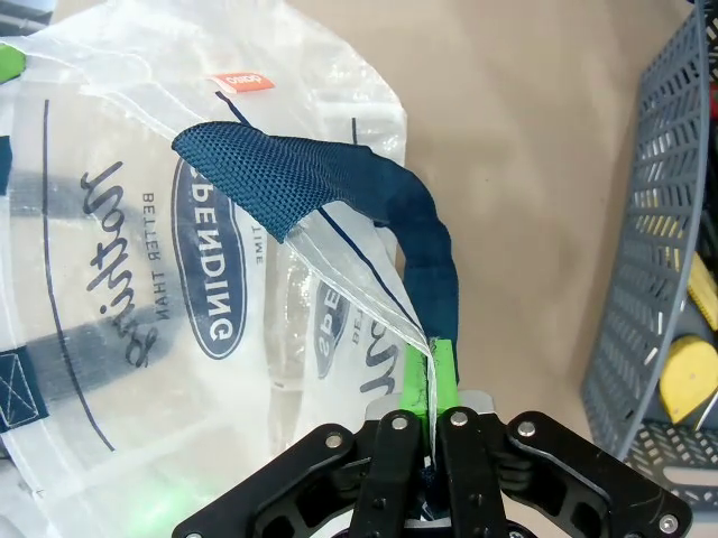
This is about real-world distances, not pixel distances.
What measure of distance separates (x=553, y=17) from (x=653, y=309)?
0.18 meters

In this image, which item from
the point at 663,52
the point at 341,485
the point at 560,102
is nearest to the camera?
the point at 341,485

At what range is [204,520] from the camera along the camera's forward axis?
0.07 m

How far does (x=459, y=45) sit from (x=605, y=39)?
0.10 meters

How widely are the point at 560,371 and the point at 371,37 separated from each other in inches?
9.41

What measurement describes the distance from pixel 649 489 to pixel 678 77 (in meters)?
0.18

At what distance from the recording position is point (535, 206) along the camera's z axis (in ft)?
0.71

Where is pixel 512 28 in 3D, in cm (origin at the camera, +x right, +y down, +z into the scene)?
(9.7, -15.4, 20.3)

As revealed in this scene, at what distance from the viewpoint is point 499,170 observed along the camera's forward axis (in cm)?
21.9

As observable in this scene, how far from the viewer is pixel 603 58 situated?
0.619 feet

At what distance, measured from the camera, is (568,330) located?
21.9cm

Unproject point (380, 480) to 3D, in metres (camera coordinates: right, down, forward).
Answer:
(0.006, 0.043, 0.081)

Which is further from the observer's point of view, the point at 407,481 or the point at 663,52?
the point at 663,52

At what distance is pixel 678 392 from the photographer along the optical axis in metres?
0.18

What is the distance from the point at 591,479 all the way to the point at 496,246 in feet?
0.55

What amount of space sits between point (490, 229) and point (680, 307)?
4.73 inches

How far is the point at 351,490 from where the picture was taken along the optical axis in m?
0.10

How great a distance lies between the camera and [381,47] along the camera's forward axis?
0.23m

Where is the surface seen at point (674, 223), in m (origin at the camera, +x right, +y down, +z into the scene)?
(0.135, -0.024, 0.133)

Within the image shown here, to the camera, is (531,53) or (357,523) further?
(531,53)

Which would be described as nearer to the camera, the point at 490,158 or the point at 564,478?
the point at 564,478

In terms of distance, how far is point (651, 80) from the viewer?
6.46 inches

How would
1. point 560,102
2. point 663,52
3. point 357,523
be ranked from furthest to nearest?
point 560,102, point 663,52, point 357,523
